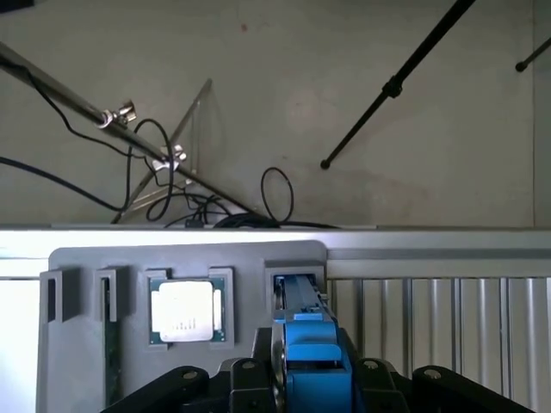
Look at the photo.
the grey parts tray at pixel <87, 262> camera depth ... 0.250m.
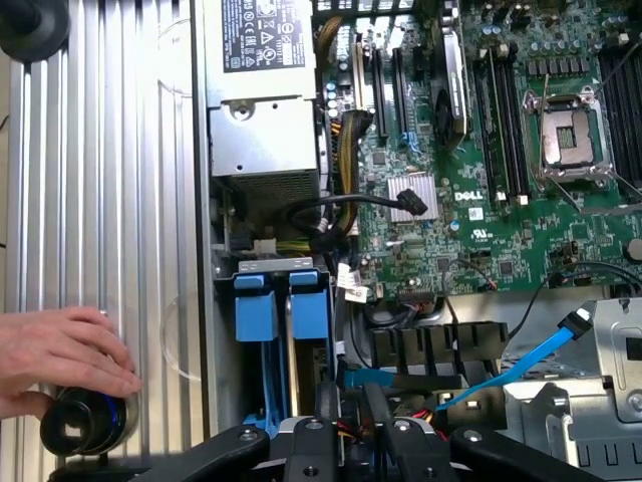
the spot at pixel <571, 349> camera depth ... 0.313m.
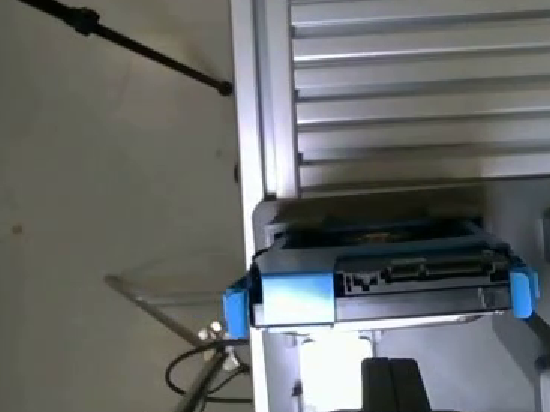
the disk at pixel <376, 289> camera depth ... 0.219m.
